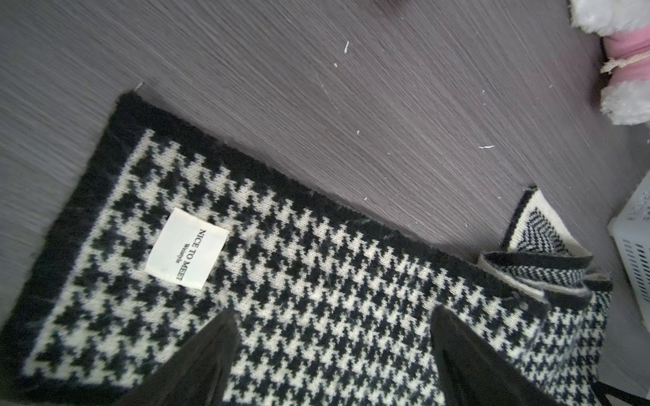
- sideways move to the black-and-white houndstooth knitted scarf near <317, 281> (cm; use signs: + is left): 1.0
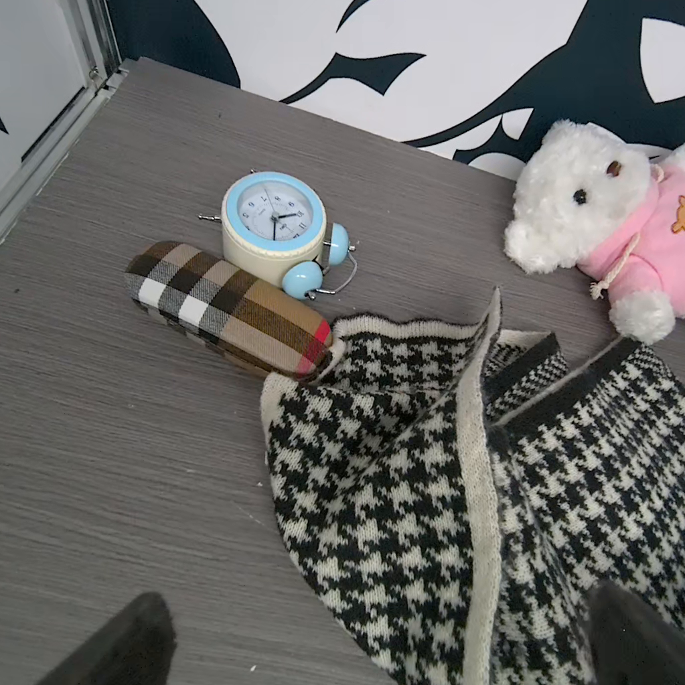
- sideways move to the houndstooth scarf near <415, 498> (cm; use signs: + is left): -2.6
